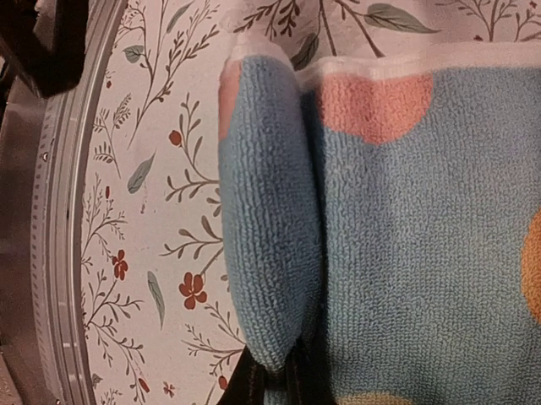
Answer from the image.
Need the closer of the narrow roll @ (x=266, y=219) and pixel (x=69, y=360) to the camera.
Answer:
The nearer one is the narrow roll @ (x=266, y=219).
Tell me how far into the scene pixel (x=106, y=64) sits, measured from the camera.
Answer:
Roughly 0.195 m from the viewpoint.
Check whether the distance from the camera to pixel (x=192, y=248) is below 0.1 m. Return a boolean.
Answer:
False
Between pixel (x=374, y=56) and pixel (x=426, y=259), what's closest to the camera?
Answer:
It's pixel (x=426, y=259).
